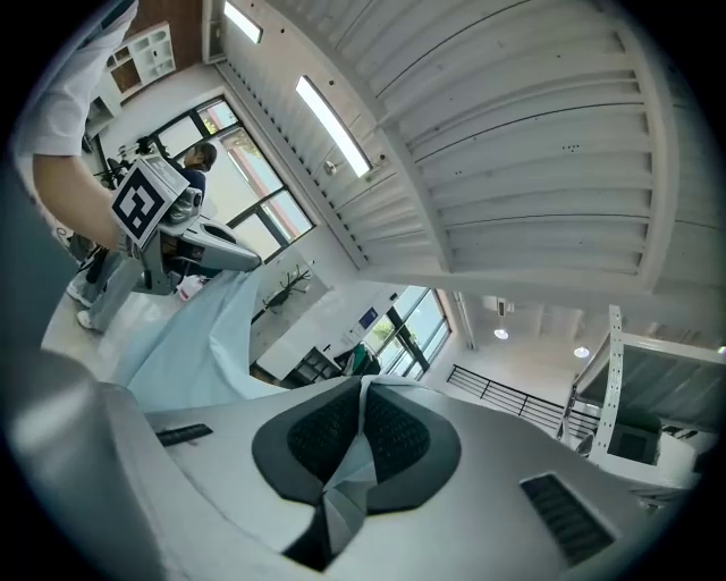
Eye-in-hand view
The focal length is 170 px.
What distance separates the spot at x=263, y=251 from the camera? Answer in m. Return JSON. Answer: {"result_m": 2.746}
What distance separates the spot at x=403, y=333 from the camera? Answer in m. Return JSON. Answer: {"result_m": 4.833}
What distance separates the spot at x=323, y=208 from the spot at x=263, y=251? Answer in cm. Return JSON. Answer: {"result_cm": 130.6}
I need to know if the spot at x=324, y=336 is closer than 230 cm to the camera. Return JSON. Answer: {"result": false}
